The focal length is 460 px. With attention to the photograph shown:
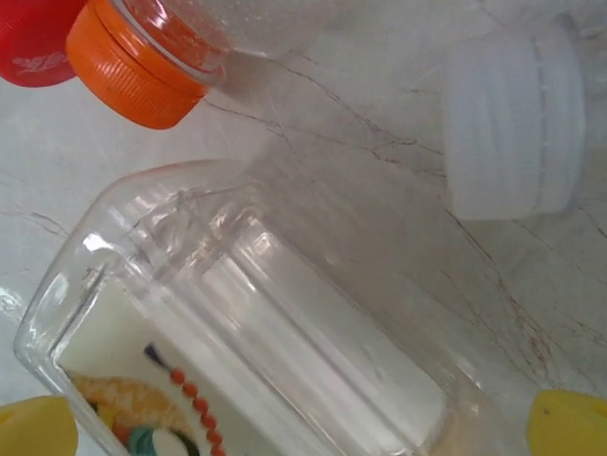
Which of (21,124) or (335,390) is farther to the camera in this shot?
(21,124)

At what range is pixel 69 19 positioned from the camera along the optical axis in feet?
0.334

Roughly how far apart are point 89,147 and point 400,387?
0.394 ft

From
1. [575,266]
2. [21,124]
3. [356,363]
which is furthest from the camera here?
[21,124]

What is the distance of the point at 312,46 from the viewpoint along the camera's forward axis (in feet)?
0.388

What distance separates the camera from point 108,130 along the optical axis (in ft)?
0.464

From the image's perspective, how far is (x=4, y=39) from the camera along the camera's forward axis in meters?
0.099

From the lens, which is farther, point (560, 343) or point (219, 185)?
point (219, 185)

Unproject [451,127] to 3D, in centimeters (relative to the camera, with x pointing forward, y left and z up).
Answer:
(7.6, -2.4, 1.6)

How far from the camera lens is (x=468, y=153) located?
0.075 m

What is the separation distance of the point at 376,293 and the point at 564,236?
4.7cm

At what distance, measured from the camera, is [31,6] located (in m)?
0.097

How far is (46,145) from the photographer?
5.90 inches

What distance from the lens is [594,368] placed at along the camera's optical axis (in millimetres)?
109

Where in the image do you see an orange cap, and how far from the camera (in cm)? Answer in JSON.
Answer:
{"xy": [137, 64], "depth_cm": 9.2}

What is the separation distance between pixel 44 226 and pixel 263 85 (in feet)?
0.307

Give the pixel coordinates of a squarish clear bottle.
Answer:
(275, 361)

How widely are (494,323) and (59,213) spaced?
0.140 m

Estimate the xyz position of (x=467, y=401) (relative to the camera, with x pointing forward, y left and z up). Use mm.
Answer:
(120, -44, -46)
